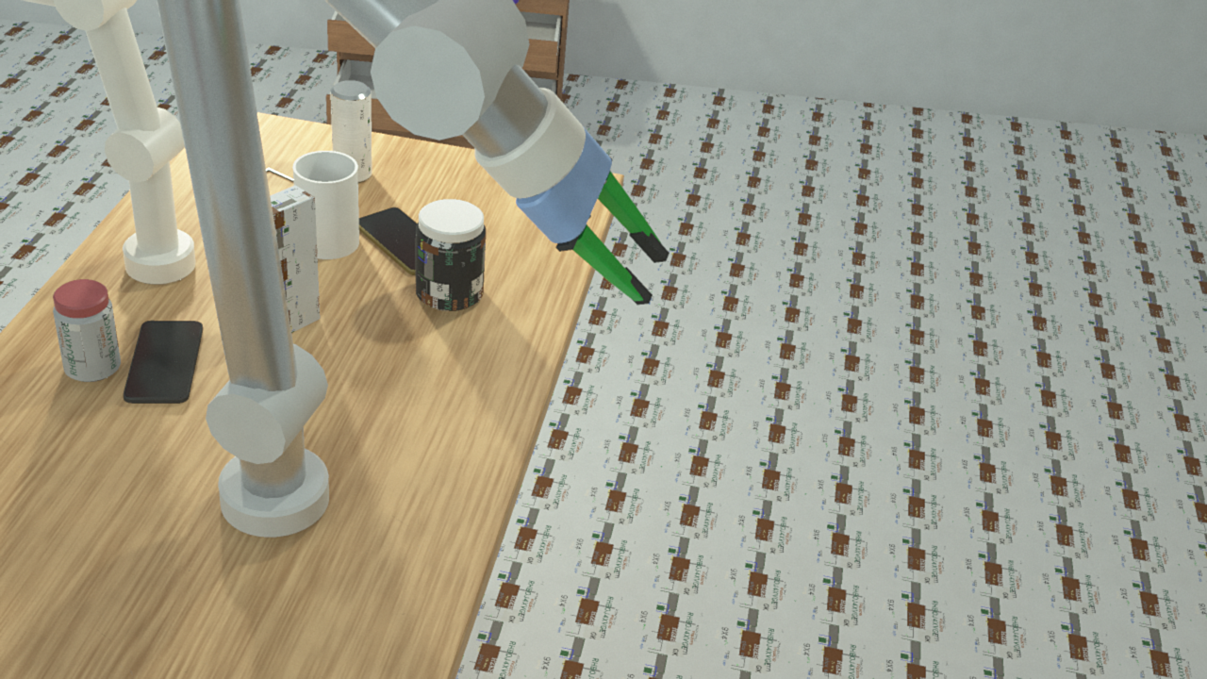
The jar located at (86, 330) width? [m] Digits only.
0.06
How long is the jar located at (86, 330) in reality? [m] Digits only.
0.11
Tell me how far into the scene the can sits, measured from the camera. [m] Digits only.
1.86
What's farther from the viewpoint: the jar located at (86, 330) or the mug?
mug
